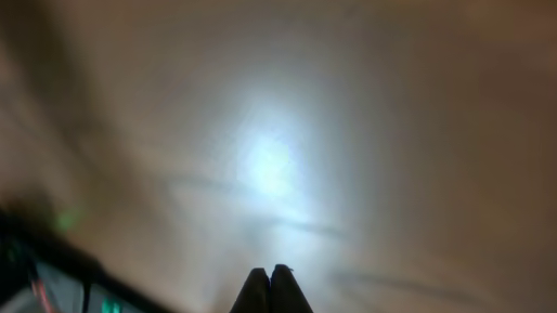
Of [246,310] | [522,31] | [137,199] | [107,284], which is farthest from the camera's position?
[107,284]

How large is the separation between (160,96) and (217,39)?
7.4 cm

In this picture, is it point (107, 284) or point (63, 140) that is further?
point (107, 284)

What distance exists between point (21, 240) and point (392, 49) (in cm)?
45.7

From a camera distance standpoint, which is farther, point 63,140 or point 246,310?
point 63,140

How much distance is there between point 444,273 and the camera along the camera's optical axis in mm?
286

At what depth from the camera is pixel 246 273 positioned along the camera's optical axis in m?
0.349

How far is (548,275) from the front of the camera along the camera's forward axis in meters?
0.262

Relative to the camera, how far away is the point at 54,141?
360 millimetres

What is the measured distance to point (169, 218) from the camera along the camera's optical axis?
1.156 ft

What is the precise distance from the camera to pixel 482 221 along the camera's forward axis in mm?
262

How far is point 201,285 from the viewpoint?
375 millimetres

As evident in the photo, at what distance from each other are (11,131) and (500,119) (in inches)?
18.12

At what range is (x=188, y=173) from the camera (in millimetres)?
324

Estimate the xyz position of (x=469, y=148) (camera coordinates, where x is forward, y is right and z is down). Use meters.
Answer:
(0.246, 0.132, -0.005)

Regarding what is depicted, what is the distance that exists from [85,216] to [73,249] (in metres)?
0.064

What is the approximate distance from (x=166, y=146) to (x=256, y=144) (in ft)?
0.292

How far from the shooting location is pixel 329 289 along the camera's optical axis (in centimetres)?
32.6

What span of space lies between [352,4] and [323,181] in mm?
132

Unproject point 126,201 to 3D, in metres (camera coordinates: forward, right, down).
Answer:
(0.362, -0.160, 0.048)

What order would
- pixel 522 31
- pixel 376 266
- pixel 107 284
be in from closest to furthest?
pixel 522 31 → pixel 376 266 → pixel 107 284

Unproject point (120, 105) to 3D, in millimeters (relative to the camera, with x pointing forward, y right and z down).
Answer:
(319, -145, -47)

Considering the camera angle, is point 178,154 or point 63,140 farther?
point 63,140
